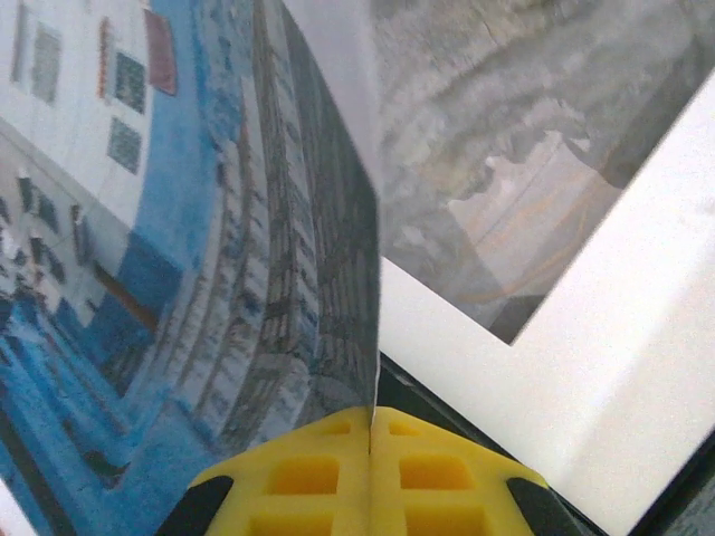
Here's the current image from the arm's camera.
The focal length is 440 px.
[INFO] sensor-to-spot at <622, 304> distance: 0.132 m.
[INFO] line length the spot at <51, 94> to the spot at <278, 365>: 0.158 m.
[INFO] the spot at <249, 487> depth (from camera): 0.061 m.
[INFO] depth of the spot at <473, 151>: 0.154 m.
[INFO] less depth (the spot at <278, 365> vs the spot at <51, 94>): The spot at <278, 365>.
[INFO] the spot at <49, 399> distance from viewpoint: 0.197 m.
[INFO] the spot at <137, 147> depth (from camera): 0.173 m.
